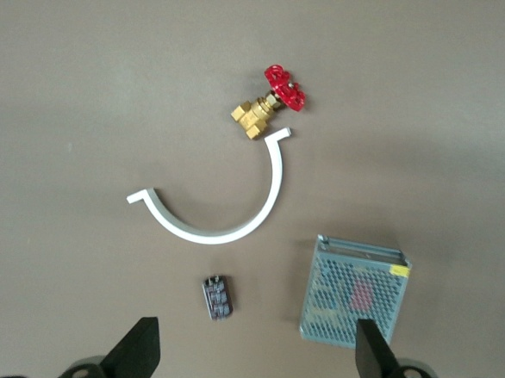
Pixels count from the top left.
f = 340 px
Q: How far is the red-handled brass valve from where the fingertips are?
1) 9.4 inches 2) 2.3 inches 3) 4.7 inches
A: 1) 9.4 inches
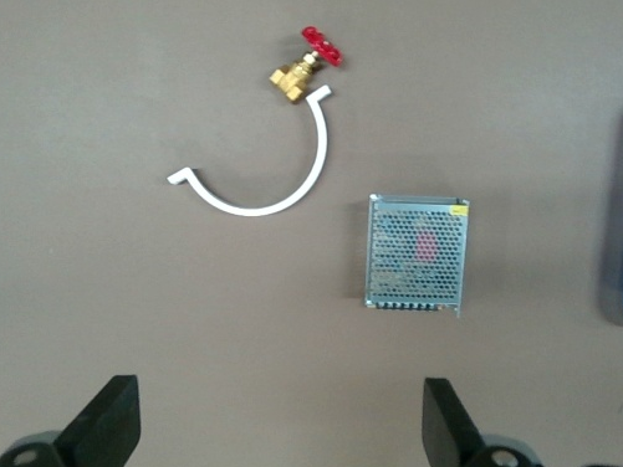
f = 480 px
Q: How far is the red-handled brass valve from where the fingertips are?
1) 15.8 inches 2) 8.5 inches 3) 4.6 inches 4) 29.3 inches
A: 1) 15.8 inches
